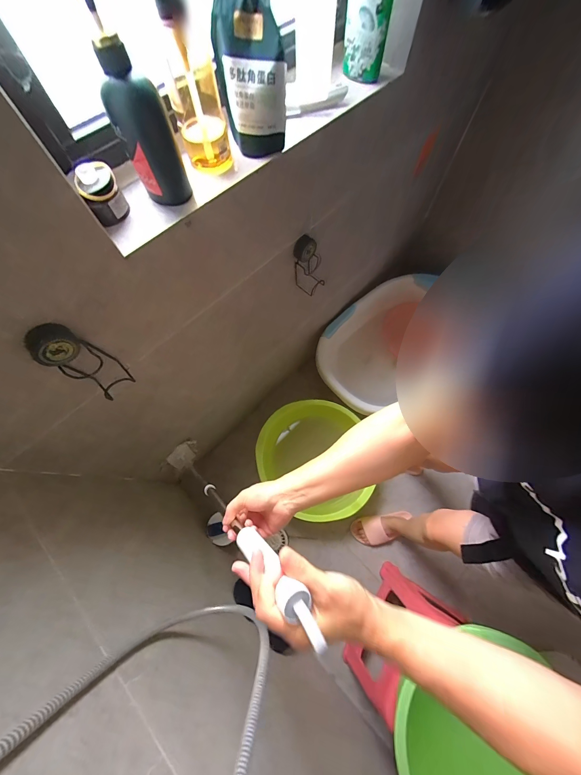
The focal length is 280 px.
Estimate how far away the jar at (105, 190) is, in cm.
40.6
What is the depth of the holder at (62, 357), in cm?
46.7
